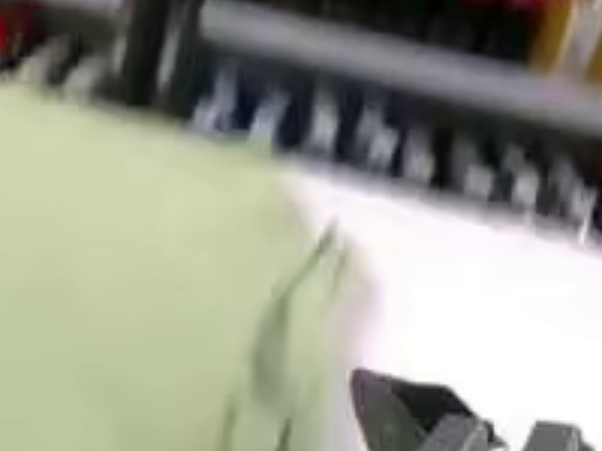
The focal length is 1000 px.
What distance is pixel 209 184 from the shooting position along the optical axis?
0.458 meters

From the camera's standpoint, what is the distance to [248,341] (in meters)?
0.365

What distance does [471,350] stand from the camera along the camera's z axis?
0.391 metres

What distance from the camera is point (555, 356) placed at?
0.401 meters

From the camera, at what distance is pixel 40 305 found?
0.352m

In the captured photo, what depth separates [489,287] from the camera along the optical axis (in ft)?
1.424
